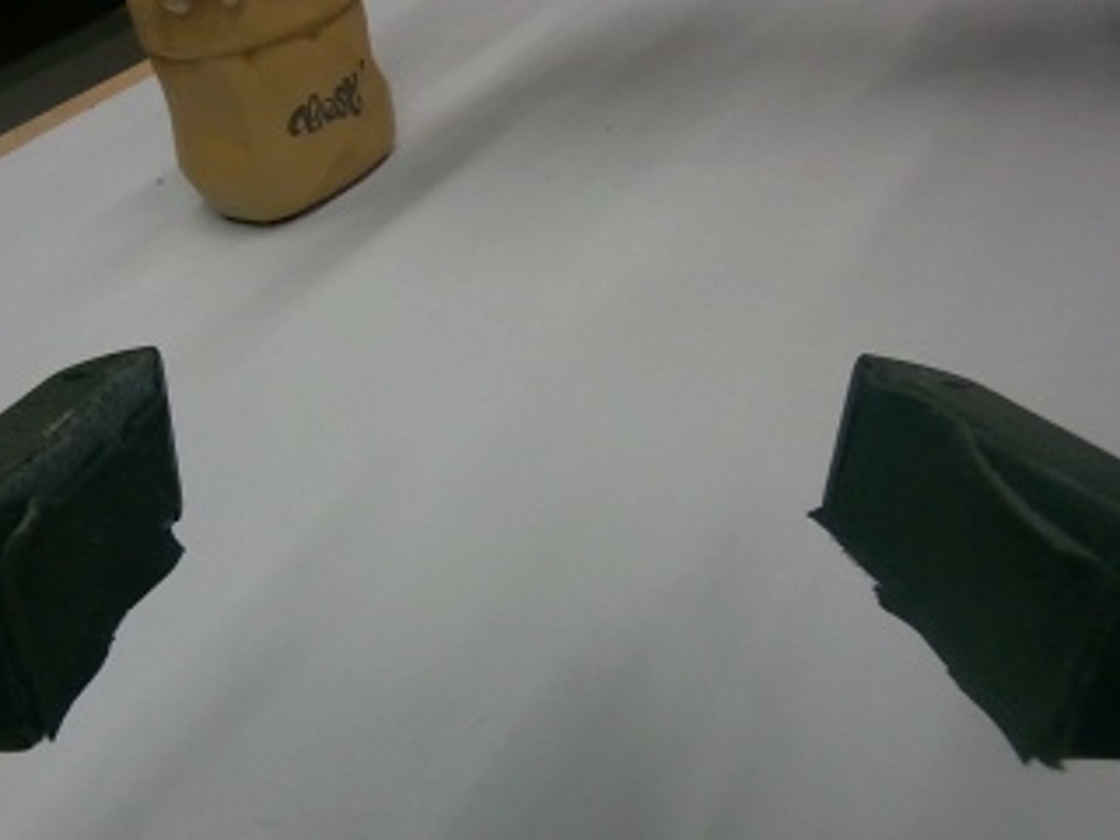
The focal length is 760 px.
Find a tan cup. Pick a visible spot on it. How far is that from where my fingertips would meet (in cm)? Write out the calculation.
Where the fingertips would meet: at (513, 470), depth ~ 11.4 cm
Tan cup: at (264, 61), depth ~ 24.3 cm
Ahead = object depth - fingertip depth = 24.3 - 11.4 = 12.9 cm
Right of the fingertips ~ -6.9 cm
Down from the fingertips ~ -12.3 cm
Total distance = sqrt(ahead**2 + right**2 + down**2) = sqrt(12.9**2 + (-6.9)**2 + (-12.3)**2) = 19.1 cm
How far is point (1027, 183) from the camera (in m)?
0.219
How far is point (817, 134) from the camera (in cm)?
25.9
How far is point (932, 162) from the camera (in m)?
0.235
